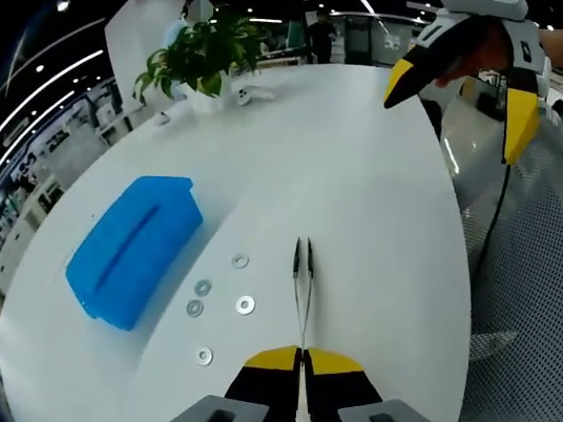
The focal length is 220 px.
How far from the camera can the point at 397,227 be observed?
0.198 meters

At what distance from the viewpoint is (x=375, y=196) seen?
9.22 inches

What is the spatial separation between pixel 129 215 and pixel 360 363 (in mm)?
312

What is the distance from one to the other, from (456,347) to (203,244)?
25.5 centimetres

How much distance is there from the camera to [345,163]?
0.958ft

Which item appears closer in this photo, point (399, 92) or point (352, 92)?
point (399, 92)

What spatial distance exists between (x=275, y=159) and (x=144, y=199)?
0.201 m

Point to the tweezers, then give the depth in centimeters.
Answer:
(311, 269), 17.8 centimeters

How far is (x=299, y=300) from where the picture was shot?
16.2 centimetres

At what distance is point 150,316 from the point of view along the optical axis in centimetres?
16.9

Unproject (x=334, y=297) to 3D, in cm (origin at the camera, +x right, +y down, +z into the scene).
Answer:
(4.1, 6.7, 15.9)

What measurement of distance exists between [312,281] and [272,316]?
0.142ft

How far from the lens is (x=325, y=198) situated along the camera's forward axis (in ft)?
0.799

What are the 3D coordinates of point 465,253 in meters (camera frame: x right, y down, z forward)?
(0.180, 0.036, 0.159)

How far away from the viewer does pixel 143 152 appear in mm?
514

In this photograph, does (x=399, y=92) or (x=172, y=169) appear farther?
(x=172, y=169)

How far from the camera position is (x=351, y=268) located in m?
0.175

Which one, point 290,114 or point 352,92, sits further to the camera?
point 352,92
